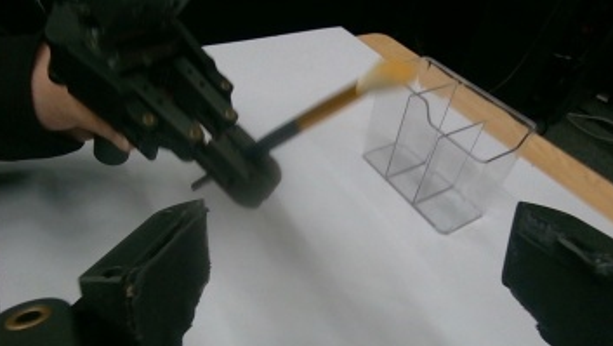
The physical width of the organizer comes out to 5.1in.
